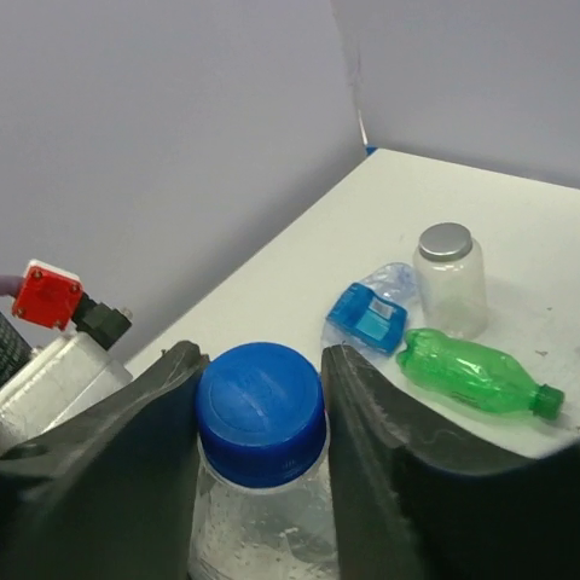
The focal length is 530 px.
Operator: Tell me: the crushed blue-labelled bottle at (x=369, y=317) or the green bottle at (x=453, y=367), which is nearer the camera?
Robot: The green bottle is closer.
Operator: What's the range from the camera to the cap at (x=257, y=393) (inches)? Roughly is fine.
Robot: The camera is 5 in from the cap at (x=257, y=393).
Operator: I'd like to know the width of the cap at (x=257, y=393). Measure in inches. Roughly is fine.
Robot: It measures about 1 in.
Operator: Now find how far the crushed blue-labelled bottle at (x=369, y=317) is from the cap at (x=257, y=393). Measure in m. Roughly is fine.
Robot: Best guess: 0.53 m.
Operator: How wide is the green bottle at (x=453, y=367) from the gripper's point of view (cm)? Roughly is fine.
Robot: 6 cm, roughly.
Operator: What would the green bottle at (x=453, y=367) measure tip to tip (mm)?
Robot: I'd say 153 mm.
